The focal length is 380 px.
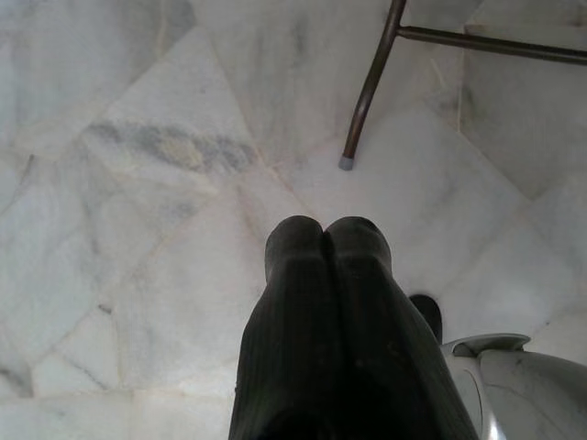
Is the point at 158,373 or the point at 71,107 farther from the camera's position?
the point at 71,107

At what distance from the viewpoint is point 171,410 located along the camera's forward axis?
2.276 ft

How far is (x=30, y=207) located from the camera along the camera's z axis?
802 millimetres

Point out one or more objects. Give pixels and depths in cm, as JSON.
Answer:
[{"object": "pale stone floor", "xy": [138, 184], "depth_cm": 75.8}, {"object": "table leg", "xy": [370, 86], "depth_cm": 59.0}]

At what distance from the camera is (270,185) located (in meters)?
0.706

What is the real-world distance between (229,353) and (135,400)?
0.206 m

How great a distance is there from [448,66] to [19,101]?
2.985ft

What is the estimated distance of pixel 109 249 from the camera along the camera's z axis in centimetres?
75.3

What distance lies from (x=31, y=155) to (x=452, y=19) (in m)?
0.897

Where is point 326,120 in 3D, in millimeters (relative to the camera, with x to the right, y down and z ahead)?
(58, -184, 702)

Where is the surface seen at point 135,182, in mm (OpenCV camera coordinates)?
(-321, -74, 760)

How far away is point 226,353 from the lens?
0.686 m

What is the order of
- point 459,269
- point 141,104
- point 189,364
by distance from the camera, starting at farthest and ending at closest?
point 141,104
point 189,364
point 459,269

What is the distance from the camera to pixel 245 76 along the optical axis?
0.745 m

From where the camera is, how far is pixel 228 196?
0.719 metres

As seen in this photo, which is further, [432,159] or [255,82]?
[255,82]

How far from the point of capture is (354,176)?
679 mm

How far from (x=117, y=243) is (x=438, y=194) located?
24.11 inches
